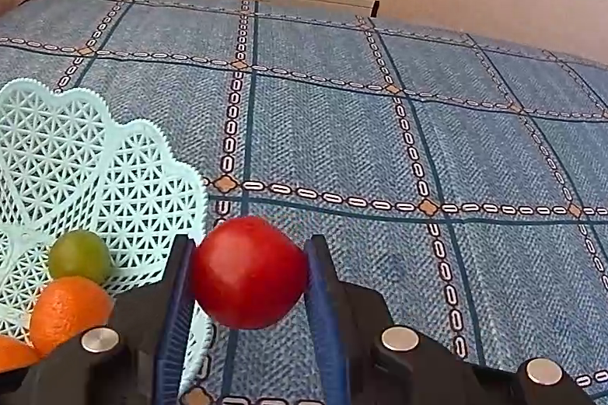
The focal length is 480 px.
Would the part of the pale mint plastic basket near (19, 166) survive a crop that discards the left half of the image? No
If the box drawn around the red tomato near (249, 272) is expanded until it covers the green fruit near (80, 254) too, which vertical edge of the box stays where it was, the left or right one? Right
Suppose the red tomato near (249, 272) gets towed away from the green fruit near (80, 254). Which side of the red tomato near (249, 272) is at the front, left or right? Right
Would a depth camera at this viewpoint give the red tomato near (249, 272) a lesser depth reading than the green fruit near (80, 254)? Yes
